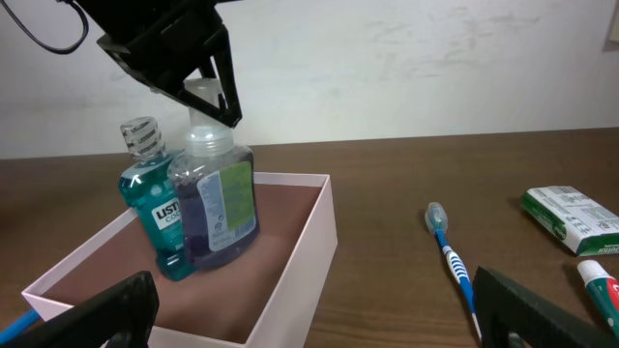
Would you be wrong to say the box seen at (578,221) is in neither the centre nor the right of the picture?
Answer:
yes
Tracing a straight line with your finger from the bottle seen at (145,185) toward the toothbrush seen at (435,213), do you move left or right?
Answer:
right
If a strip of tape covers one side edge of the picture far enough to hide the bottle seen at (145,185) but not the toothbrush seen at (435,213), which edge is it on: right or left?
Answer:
left
